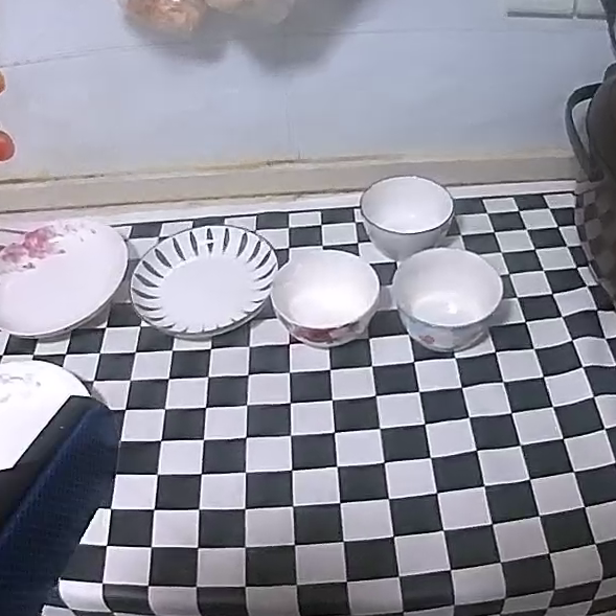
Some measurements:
- check: width of the bowl @ (450, 292) < 5 cm?
A: Yes
B: No
- B
- What's the spatial distance between the bowl @ (450, 292) and the pink-flowered plate @ (49, 282)?
A: 22.7 cm
B: 10.5 cm
C: 49.4 cm
- C
- Guess how far the bowl @ (450, 292) is from the lens.
A: 143.8 cm
B: 67.4 cm
- B
